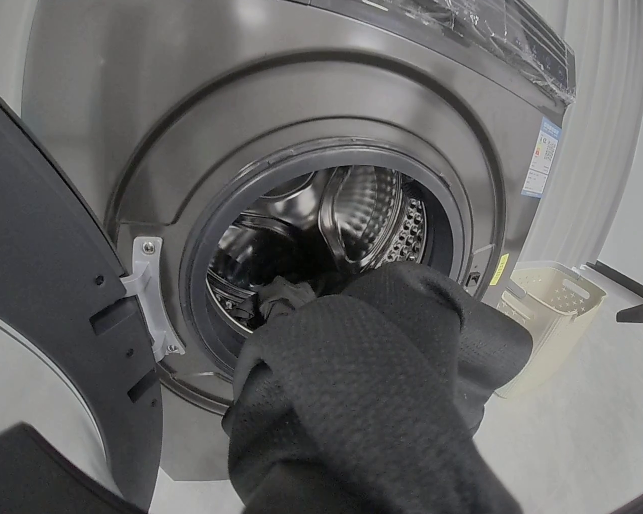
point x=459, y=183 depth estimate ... 24.7 cm
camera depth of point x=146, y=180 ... 17.3 cm
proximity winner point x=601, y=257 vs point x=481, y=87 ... point x=481, y=87
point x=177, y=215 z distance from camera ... 19.4 cm
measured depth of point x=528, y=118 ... 21.6 cm
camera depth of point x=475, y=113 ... 20.0 cm
